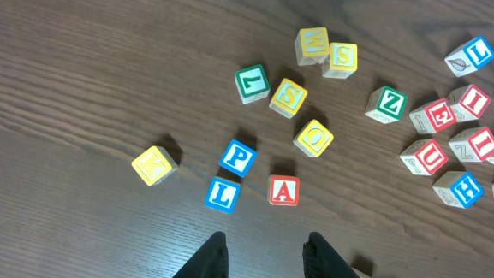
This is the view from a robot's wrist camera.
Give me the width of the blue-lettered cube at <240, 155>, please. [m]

0.031 m

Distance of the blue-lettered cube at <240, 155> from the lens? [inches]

11.2 in

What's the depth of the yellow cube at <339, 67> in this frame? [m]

0.298 m

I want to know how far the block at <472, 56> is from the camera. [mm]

313 mm

